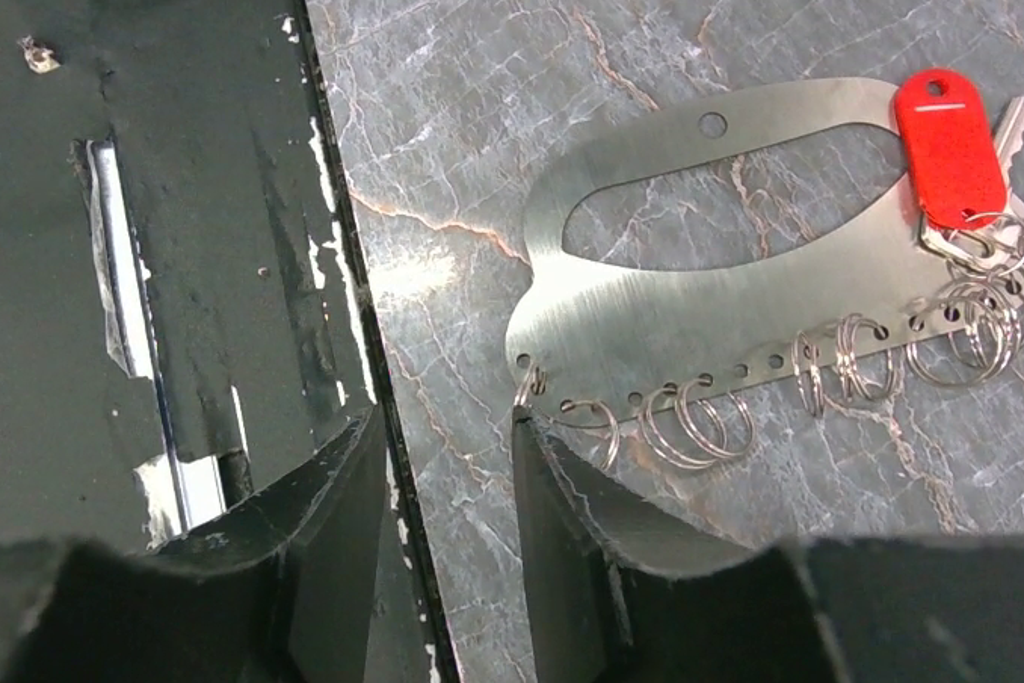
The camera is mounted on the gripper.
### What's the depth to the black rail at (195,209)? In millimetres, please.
191 millimetres.

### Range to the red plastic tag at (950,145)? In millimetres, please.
179 millimetres.

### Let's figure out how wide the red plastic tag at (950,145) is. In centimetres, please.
2.2 centimetres.

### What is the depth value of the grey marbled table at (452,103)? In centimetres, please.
19.3 centimetres.

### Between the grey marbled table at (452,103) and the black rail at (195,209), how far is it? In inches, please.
3.2 inches.

